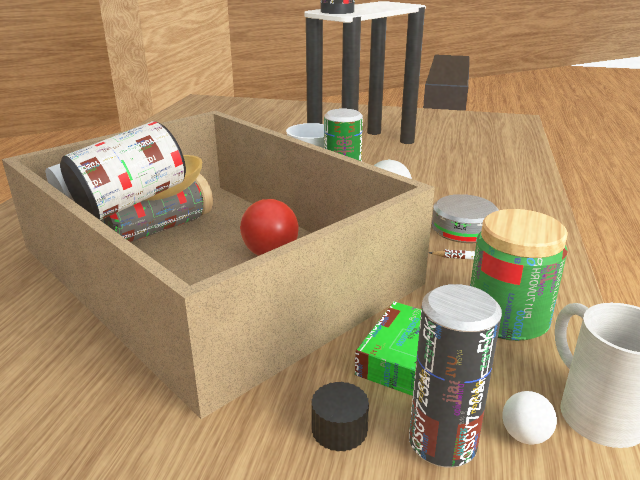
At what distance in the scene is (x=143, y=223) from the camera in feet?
2.36

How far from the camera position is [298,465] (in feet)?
1.43

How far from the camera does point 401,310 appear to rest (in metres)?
0.56

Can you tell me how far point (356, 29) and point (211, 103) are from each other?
561mm

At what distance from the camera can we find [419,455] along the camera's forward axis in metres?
0.44

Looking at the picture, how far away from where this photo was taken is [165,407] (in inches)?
19.28

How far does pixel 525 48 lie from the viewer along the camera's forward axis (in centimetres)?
436.0

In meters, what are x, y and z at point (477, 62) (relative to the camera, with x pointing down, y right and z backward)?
(-1.295, 1.149, -4.216)

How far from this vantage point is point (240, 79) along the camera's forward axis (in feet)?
11.42

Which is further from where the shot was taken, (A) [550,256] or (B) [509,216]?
(B) [509,216]

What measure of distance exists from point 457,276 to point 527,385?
0.18 meters

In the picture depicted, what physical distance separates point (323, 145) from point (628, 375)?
1.726ft

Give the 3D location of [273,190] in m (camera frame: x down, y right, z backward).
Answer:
(-0.068, -0.064, -0.796)

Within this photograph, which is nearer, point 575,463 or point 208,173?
point 575,463

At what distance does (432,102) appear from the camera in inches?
86.84

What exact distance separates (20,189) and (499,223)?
20.72 inches

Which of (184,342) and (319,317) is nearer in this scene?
(184,342)
